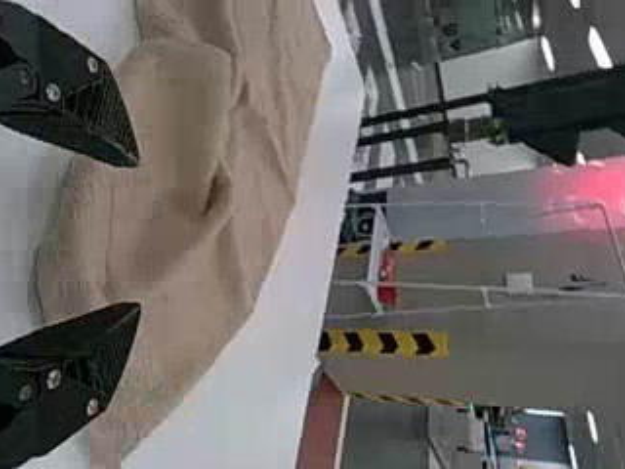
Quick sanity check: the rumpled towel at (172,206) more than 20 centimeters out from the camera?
yes
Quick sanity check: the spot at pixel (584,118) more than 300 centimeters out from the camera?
no
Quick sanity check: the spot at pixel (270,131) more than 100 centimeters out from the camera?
no
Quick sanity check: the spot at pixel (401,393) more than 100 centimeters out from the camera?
yes
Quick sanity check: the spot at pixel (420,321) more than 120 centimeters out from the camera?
yes
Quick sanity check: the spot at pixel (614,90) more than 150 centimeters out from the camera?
yes
